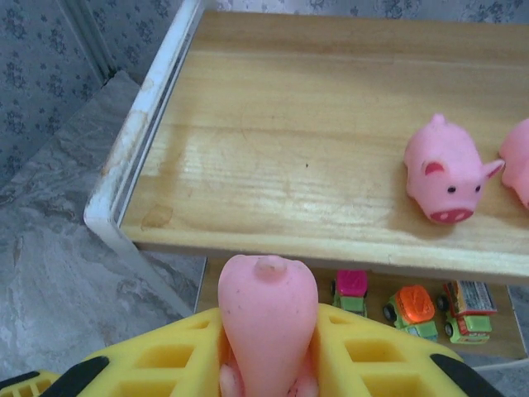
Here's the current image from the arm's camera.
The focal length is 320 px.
The estimated width of the small pink plastic pig @ <449, 175> is 0.040 metres.
Checking the small pink plastic pig @ <449, 175> against the pink plastic pig toy @ <267, 293>, the one with less depth is the pink plastic pig toy.
